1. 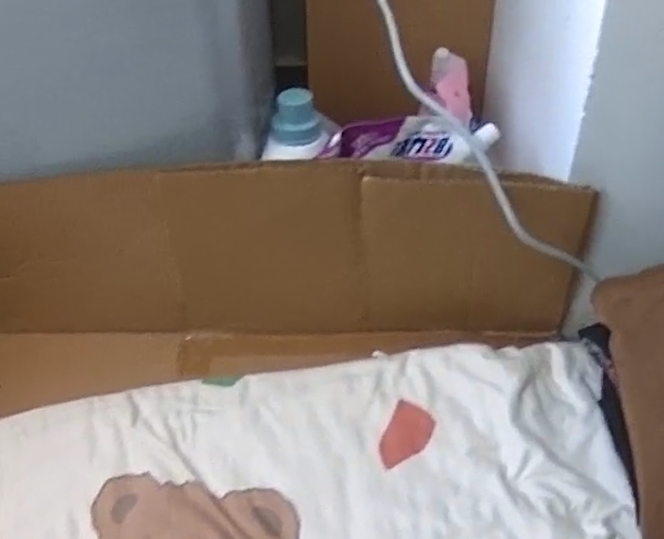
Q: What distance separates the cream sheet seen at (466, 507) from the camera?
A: 63.1 cm.
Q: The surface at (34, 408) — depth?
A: 76.1 cm.
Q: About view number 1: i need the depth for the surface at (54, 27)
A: 62.6 cm.
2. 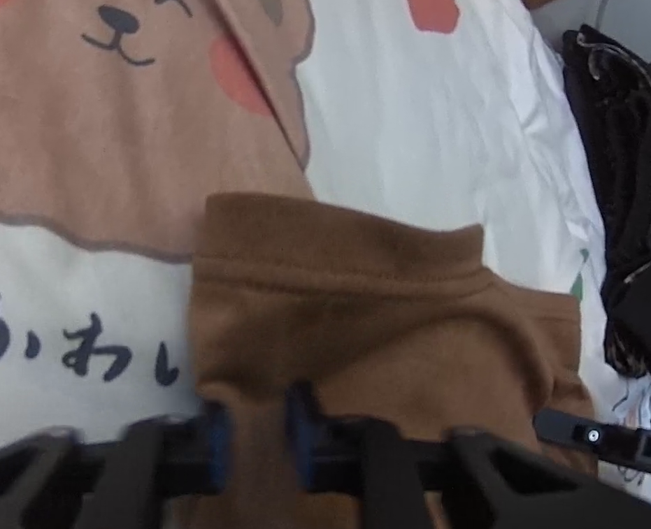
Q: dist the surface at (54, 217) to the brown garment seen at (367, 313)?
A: 9.9 cm.
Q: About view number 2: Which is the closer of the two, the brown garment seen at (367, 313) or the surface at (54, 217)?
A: The surface at (54, 217).
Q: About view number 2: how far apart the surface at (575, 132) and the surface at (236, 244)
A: 42.8 cm.
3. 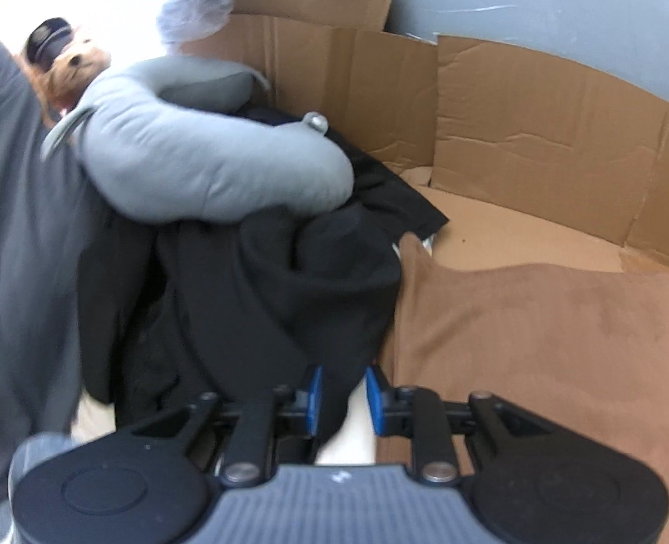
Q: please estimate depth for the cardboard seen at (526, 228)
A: 39.1 cm.
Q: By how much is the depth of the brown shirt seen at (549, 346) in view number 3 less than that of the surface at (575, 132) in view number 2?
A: 19.7 cm.
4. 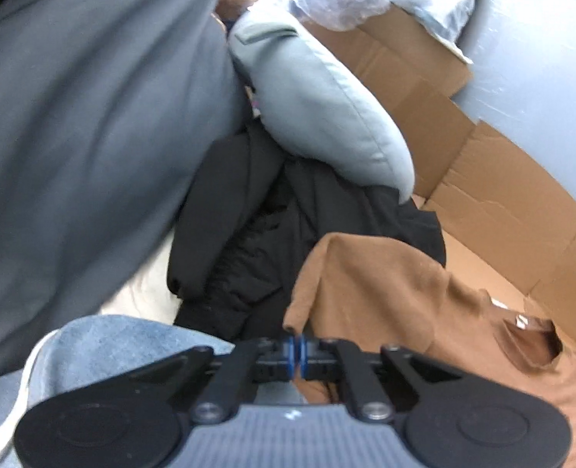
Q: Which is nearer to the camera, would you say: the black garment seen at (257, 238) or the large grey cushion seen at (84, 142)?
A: The large grey cushion.
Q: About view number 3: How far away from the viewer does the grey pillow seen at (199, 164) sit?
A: 21.3 cm.
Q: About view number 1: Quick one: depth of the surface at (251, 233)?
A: 74.4 cm.
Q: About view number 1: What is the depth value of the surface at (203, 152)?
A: 74.6 cm.
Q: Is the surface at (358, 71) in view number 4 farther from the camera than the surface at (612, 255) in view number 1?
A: No.
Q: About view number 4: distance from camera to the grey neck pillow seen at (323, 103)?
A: 21.7 cm.
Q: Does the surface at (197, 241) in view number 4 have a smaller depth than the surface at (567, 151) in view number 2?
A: Yes.
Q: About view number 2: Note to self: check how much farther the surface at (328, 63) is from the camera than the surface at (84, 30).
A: 8.4 cm.
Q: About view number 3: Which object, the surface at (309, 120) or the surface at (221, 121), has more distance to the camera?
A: The surface at (309, 120).
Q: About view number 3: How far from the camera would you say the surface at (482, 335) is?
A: 25.9 cm.
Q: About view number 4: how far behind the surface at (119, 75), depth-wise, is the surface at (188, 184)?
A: 7.3 cm.
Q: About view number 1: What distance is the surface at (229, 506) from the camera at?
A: 63.9 cm.
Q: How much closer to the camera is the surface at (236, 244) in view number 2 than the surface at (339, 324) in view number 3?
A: 8.6 cm.
